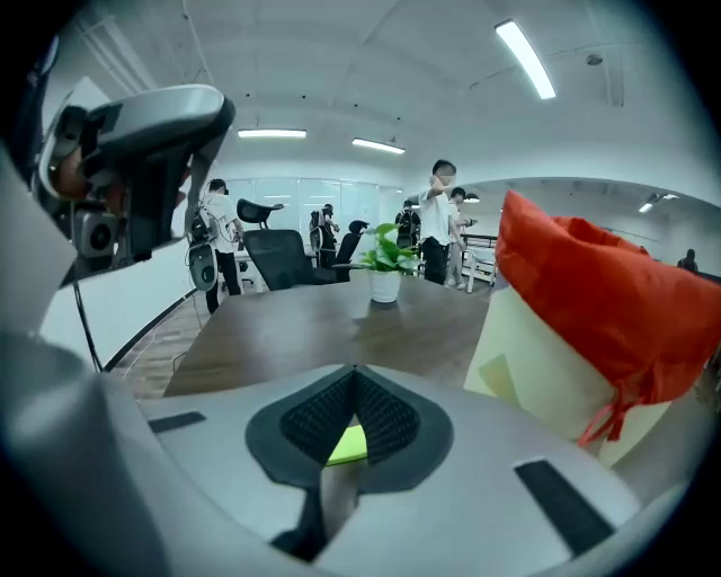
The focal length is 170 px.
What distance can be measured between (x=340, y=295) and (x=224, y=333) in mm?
347

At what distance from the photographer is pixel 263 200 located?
3.46 m

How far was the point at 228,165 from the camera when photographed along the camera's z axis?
2870mm

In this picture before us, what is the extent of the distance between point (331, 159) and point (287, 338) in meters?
4.80

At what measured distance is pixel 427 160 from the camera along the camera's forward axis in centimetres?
388.4

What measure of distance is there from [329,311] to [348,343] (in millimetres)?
146

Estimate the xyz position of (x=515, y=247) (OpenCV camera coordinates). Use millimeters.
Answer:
(94, -21, 80)

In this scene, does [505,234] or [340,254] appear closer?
[505,234]

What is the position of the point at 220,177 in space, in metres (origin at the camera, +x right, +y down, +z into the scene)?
(-3.212, -2.431, 2.883)

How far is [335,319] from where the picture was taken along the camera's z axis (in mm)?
398

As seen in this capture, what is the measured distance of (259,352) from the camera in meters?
0.27

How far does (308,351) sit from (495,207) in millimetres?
6669

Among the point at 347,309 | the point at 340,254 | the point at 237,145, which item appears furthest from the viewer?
the point at 237,145

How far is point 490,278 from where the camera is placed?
289.4 centimetres

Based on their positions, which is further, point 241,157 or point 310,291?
point 241,157

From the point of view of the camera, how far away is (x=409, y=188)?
15.660 ft

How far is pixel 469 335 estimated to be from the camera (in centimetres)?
32.0

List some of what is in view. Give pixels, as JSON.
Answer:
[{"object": "container", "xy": [540, 373]}]
